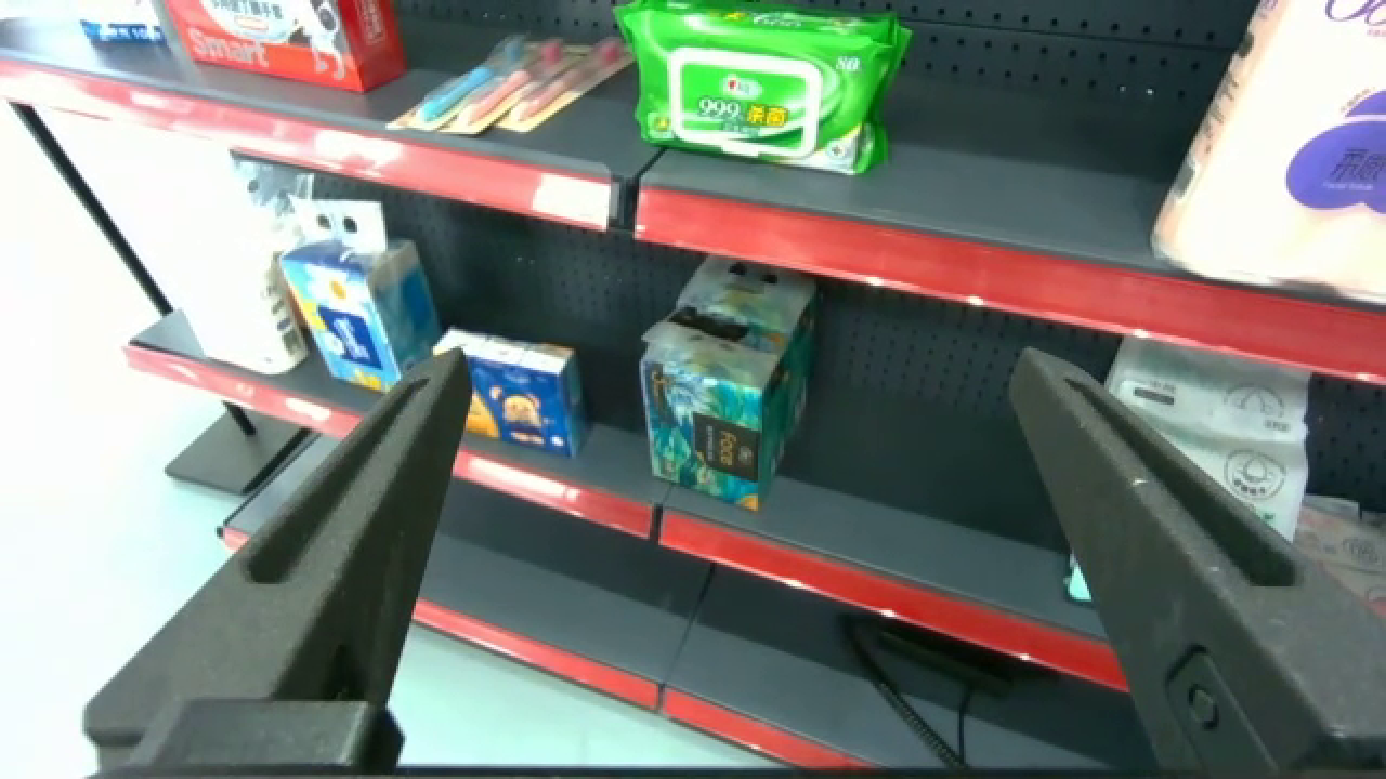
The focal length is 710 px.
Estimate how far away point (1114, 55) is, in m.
0.61
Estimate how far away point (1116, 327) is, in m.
0.46
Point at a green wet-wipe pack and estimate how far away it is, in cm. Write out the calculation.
Position in the image: (763, 74)
Endpoints: (639, 74), (883, 94)
Apparent size = sqrt((883 - 639)**2 + (94 - 74)**2) = 245 px
Real size ~ 18.0 cm
Distance = focal length * real size / apparent size = 710 * 18.0 / 245 = 52.2 cm
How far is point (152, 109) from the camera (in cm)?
65.5
